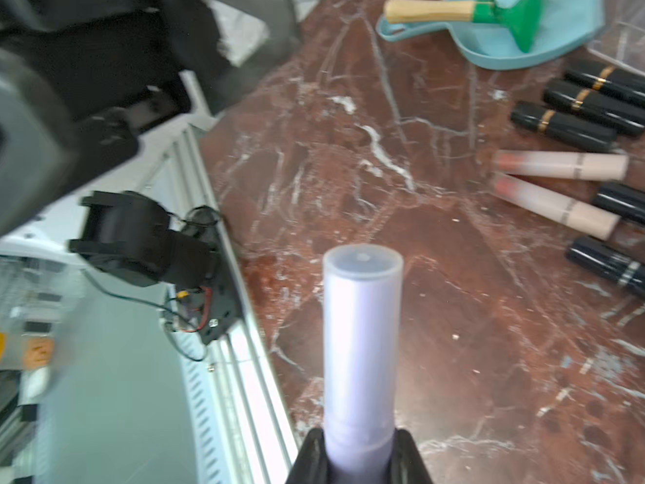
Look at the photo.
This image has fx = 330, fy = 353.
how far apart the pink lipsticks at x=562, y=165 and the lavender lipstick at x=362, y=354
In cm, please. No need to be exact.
26
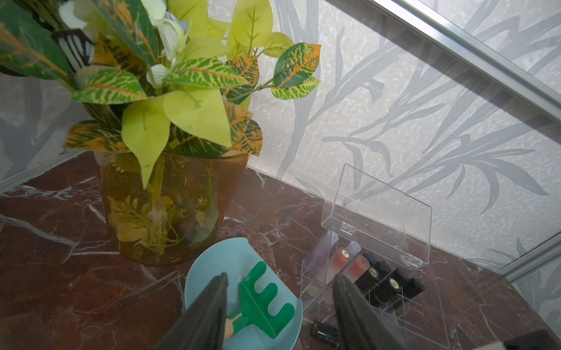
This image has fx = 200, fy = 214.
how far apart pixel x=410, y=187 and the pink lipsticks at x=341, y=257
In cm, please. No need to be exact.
40
